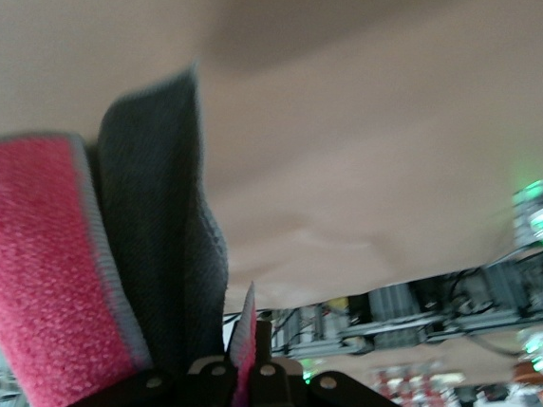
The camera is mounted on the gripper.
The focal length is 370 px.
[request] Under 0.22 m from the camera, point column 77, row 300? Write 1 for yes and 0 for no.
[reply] 1
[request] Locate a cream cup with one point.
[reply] not visible
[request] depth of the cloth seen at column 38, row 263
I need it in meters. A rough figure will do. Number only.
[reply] 0.14
